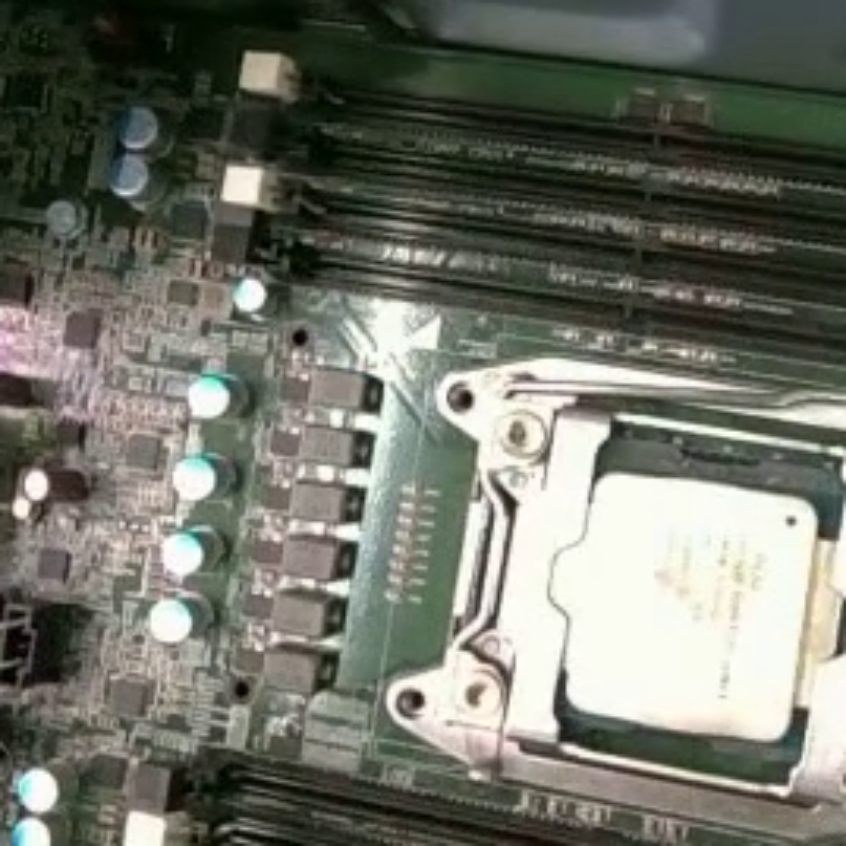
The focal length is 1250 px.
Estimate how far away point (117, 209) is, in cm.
23.6
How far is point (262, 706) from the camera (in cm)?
23.0
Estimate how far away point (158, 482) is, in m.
0.234
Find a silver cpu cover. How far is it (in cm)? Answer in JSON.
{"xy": [662, 602], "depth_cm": 21.1}
